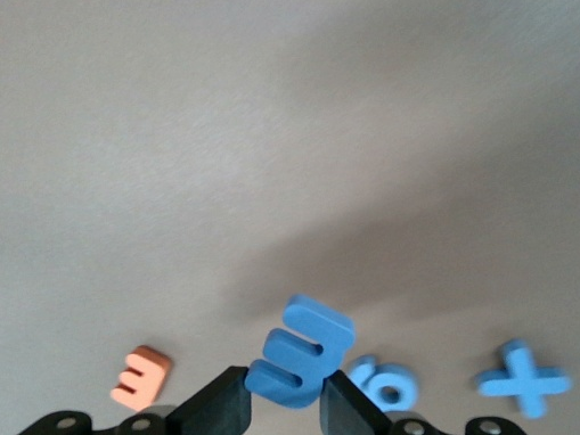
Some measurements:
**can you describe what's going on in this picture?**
a dark two-fingered gripper at the bottom is holding a curvy blue piece over a plain greyish surface. an orange piece sits to the left, and a rounded blue piece and a plus-shaped blue piece are to the right. the rest of the surface is empty apart from some soft shadows.

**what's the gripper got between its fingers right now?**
it's holding a blue, curvy piece shaped like a letter or number.

**distance from camera to the blue letter located at [300, 353]? Use a full sentence.**
The distance between the lens and the blue letter located at [300, 353] is 13.8 centimetres.

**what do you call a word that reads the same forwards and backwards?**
a palindrome

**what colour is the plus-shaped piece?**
the plus-shaped piece is blue.

**Which is at less depth: the spot at pixel [205, 91] or the spot at pixel [405, 417]? Use a full sentence.**
In the comparison between the spot at pixel [205, 91] and the spot at pixel [405, 417], the closer to the camera is the spot at pixel [405, 417].

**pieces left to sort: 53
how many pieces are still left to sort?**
53 pieces

**Say the depth of the spot at pixel [282, 432]. Use a full sentence.**
The range from the camera to the spot at pixel [282, 432] is 22.7 centimetres.

